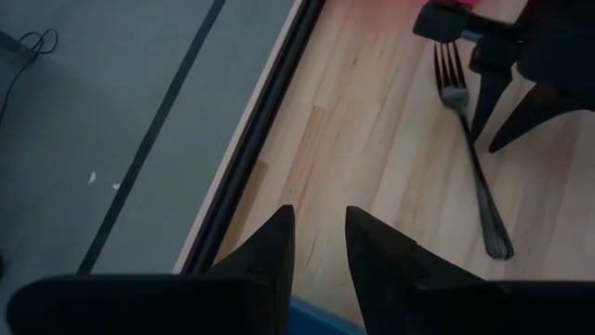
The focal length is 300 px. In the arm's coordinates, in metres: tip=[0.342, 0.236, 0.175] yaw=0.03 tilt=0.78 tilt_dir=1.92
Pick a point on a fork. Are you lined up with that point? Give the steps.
Fork: at (453, 91)
Where the gripper would land, going straight down: (372, 262)
Gap right in the image ≈ 0.093 m
Gap up in the image ≈ 0.157 m
Image right, in the arm's axes = (cos(yaw), sin(yaw)) = (cos(0.03), sin(0.03)) = (1.000, 0.030)
Image up, in the arm's axes = (-sin(yaw), cos(yaw)) = (-0.030, 1.000)
Move = gap right × image right + gap up × image up = 0.093 × (1.000, 0.030) + 0.157 × (-0.030, 1.000) = (0.088, 0.160) m
Goal = tip + move = (0.342, 0.236) + (0.088, 0.160) = (0.430, 0.396) m
Length of the move = √(0.088² + 0.160²) = 0.183 m
Lined up (within 0.02 m)? 0.183 ≥ 0.02, so no
